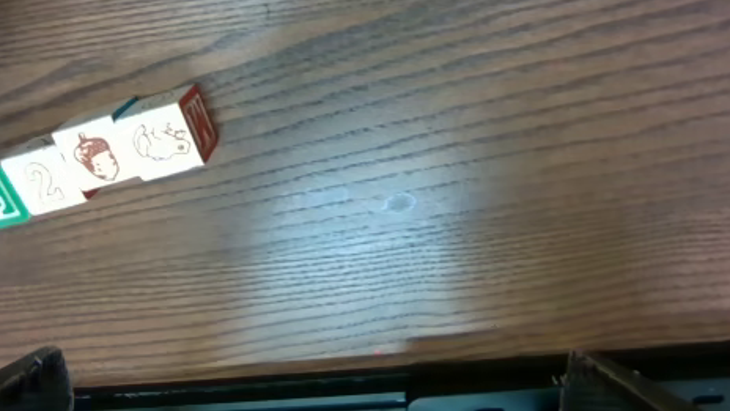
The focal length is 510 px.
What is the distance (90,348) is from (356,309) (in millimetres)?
169

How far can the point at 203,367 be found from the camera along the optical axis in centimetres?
31.3

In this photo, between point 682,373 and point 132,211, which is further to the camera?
point 682,373

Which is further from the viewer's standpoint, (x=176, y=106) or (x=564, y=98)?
(x=564, y=98)

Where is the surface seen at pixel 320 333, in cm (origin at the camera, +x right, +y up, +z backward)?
(-2.7, -7.4, -30.0)

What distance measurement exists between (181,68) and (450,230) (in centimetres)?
15.4

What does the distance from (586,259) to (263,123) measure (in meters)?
0.179

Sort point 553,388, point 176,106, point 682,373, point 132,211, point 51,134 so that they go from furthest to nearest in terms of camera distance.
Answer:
point 682,373 > point 553,388 > point 132,211 > point 51,134 > point 176,106

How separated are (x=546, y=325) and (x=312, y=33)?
20.4cm

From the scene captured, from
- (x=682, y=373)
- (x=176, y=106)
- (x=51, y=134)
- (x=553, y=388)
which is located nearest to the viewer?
(x=176, y=106)

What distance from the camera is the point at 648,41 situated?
0.224 metres

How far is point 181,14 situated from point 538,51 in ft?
0.508

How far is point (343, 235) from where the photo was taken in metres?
0.268

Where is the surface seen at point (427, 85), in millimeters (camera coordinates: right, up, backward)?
(27, 54, -231)

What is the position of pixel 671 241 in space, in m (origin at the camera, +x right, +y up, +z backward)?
(0.153, -0.018, -0.273)

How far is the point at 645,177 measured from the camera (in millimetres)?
255

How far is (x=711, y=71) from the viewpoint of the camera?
0.759 ft

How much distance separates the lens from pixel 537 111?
23.8 centimetres

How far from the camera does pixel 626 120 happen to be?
0.241 meters

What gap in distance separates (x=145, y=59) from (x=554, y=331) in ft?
0.851

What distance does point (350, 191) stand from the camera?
256 mm

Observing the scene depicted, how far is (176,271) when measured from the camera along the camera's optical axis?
0.277 meters

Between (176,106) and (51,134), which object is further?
(51,134)
